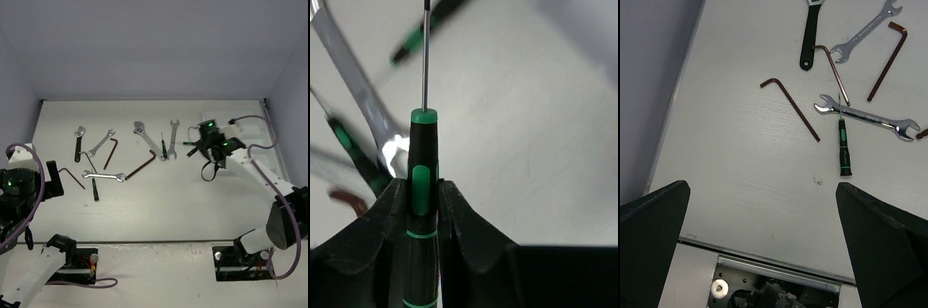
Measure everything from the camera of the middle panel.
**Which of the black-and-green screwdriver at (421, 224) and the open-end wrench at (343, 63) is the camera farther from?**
open-end wrench

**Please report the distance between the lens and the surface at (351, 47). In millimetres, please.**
320

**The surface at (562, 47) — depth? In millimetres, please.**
251

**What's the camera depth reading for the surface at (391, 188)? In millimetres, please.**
131

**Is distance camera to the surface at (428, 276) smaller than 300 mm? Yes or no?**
Yes.

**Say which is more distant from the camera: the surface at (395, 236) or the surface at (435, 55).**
surface at (435, 55)

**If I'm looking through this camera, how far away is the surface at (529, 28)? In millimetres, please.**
256

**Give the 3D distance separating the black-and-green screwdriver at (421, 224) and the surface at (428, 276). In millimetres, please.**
23

